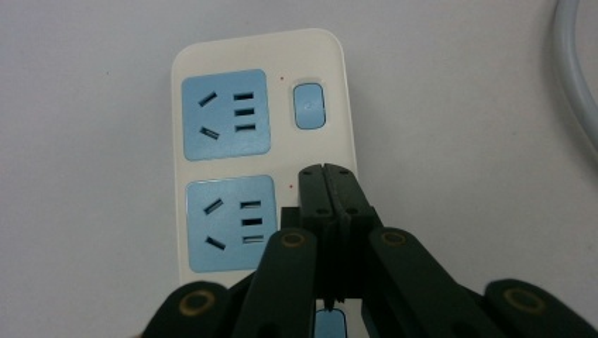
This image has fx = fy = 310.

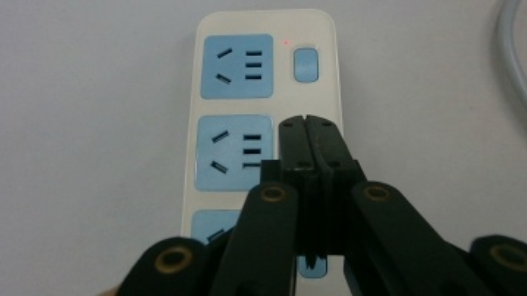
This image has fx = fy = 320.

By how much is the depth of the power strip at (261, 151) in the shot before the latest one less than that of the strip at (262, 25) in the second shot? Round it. 4 centimeters
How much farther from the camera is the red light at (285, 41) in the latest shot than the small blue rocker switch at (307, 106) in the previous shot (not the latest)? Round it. 4 centimeters
